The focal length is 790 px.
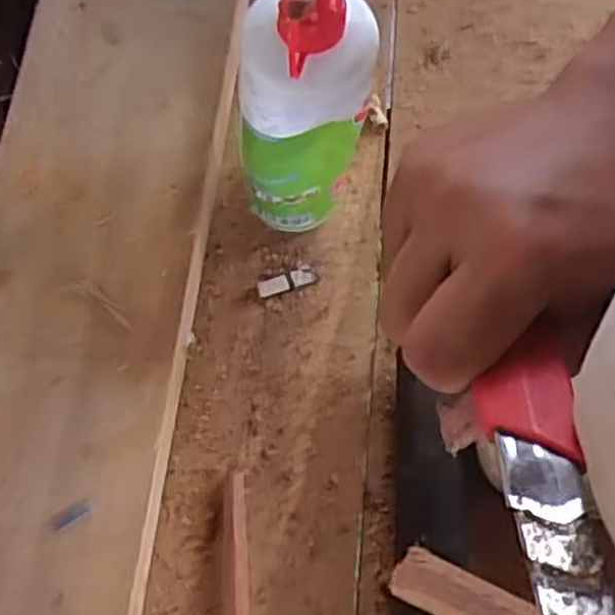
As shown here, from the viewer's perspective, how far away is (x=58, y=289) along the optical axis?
1.401ft

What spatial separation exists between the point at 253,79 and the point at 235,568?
283mm

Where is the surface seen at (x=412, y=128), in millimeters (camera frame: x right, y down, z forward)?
(75, -127, 558)

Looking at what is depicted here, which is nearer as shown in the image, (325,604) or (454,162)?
(454,162)

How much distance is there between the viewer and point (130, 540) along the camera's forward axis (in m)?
0.404

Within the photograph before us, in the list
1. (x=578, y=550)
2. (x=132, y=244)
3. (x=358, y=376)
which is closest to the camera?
(x=578, y=550)

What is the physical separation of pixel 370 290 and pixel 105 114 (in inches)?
7.93

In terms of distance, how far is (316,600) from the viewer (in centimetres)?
47.2

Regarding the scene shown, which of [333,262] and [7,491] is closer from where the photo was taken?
[7,491]

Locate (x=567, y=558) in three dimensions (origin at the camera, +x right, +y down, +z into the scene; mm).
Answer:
(62, 60, 193)

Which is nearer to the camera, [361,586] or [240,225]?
[361,586]

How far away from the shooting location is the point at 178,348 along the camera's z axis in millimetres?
430

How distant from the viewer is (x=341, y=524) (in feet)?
1.593

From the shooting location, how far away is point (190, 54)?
0.478 metres

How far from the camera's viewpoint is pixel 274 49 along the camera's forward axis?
0.360 metres

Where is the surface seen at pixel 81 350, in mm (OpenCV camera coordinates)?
(-121, 23, 421)

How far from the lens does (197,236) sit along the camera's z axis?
17.53 inches

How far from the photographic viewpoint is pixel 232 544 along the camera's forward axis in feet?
1.567

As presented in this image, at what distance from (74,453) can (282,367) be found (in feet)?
0.497

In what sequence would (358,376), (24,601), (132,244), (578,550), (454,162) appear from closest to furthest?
(578,550) < (454,162) < (24,601) < (132,244) < (358,376)

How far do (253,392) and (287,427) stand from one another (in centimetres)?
3.1

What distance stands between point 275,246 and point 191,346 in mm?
88

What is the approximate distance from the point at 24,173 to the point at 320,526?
0.891 feet
